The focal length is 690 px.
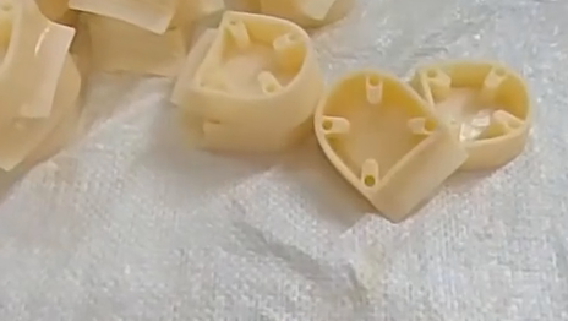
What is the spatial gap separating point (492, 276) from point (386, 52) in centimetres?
12.1

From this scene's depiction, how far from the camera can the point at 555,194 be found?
0.32 metres

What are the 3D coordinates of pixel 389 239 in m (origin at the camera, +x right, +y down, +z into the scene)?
(0.045, 0.034, 0.300)

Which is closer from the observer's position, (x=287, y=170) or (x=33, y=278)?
(x=33, y=278)

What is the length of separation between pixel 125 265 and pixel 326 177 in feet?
0.32

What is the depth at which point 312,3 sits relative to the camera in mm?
330

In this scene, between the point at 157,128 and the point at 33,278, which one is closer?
the point at 33,278

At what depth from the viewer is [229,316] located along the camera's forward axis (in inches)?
11.11

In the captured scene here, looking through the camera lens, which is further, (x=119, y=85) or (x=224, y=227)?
(x=119, y=85)

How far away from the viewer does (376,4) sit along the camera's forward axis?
365 mm

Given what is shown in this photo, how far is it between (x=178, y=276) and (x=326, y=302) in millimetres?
63

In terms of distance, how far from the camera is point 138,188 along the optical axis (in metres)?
0.31

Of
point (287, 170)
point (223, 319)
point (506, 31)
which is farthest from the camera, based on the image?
point (506, 31)

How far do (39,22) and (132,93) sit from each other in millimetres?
63

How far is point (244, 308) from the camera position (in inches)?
11.19

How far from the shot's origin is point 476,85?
0.32 metres

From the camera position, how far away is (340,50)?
0.35 meters

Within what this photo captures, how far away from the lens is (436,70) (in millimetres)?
323

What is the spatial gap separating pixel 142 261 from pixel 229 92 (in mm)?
81

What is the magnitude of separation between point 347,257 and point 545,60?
0.15 metres

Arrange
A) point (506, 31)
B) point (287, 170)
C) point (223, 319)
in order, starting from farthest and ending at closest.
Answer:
point (506, 31), point (287, 170), point (223, 319)

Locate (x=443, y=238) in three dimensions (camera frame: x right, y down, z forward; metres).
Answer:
(0.069, 0.034, 0.304)

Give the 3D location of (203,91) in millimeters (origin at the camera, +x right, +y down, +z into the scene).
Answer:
(-34, -30, 294)
